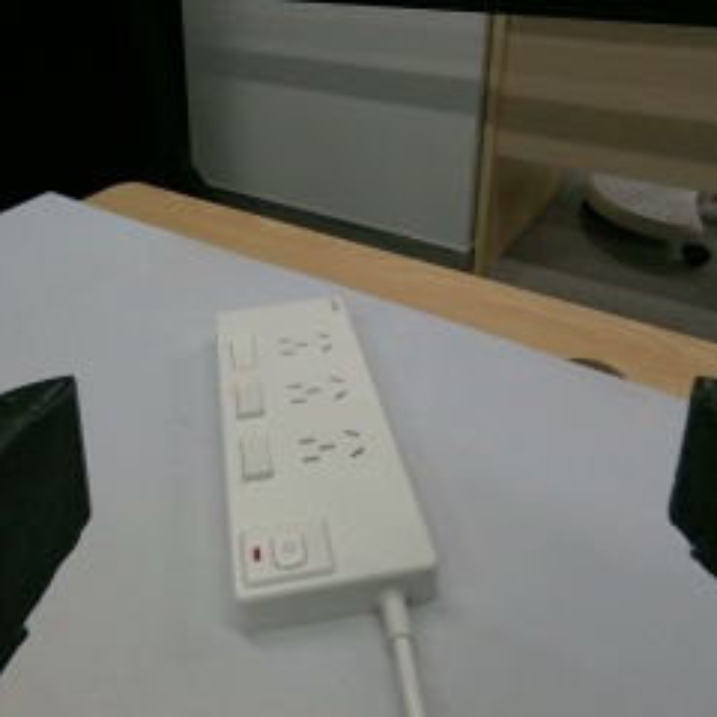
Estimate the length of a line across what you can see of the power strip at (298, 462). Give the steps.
True size ≈ 8.3 cm
Edge pixels: (227, 472), (396, 449)
Apparent size = sqrt((396 - 227)^2 + (472 - 449)^2) = 171 px
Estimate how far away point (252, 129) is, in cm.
184.5
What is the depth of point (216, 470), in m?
0.350
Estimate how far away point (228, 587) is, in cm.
29.2
